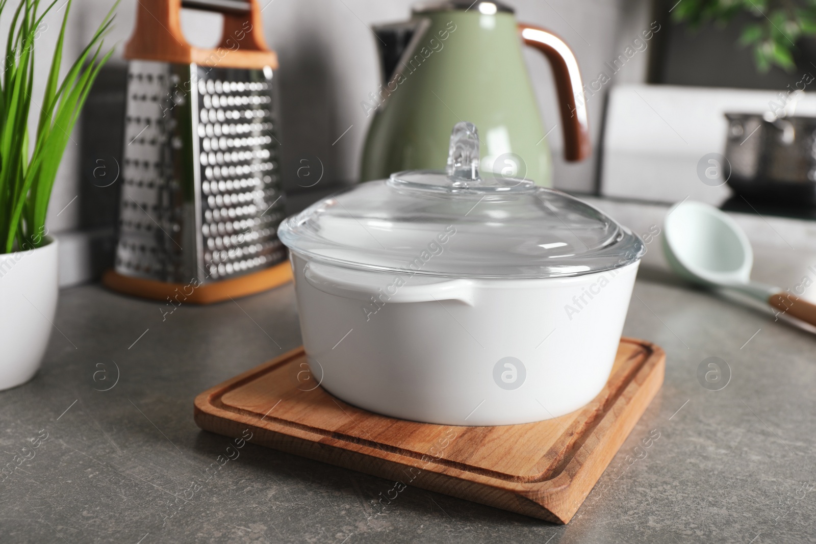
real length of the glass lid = 21.0 centimeters.
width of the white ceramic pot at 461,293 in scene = 19.5 centimeters.
